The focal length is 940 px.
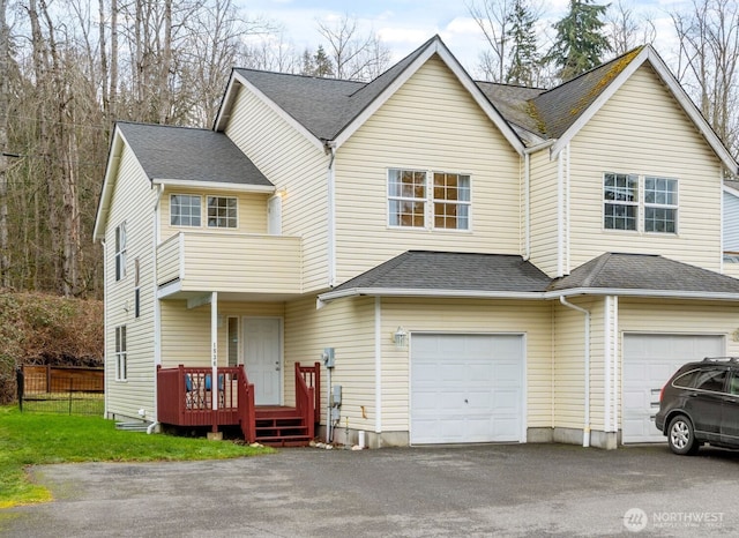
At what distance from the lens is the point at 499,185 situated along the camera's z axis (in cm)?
1989

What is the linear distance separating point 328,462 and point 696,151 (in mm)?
10798

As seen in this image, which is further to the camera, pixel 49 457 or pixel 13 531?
pixel 49 457

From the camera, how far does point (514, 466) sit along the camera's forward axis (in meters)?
14.9

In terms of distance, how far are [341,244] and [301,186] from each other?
7.04 ft

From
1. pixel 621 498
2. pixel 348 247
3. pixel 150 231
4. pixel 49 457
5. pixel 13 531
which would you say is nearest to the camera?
pixel 13 531

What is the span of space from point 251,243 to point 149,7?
22148 millimetres

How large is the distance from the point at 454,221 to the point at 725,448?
7.00 meters

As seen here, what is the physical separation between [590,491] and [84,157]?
107 ft

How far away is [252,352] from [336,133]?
611 cm

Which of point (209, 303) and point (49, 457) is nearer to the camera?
point (49, 457)

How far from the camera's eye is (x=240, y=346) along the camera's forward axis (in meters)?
21.7

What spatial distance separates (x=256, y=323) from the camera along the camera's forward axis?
22.0 meters

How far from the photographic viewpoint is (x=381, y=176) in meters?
19.0

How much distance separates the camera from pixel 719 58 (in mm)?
41000

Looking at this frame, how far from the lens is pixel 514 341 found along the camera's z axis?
18906mm

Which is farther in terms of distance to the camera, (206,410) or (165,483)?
(206,410)

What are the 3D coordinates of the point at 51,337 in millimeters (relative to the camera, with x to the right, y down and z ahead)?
(-10871, 2348, 32281)

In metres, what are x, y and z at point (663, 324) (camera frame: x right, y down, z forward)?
(5.76, 1.10, 18.53)

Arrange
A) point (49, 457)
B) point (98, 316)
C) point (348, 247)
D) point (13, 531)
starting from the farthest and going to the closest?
point (98, 316), point (348, 247), point (49, 457), point (13, 531)

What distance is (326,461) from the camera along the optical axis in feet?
51.4

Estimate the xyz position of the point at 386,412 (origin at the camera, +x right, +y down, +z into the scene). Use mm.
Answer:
(313, 2685, 17641)

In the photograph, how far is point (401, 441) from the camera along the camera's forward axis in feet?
58.1
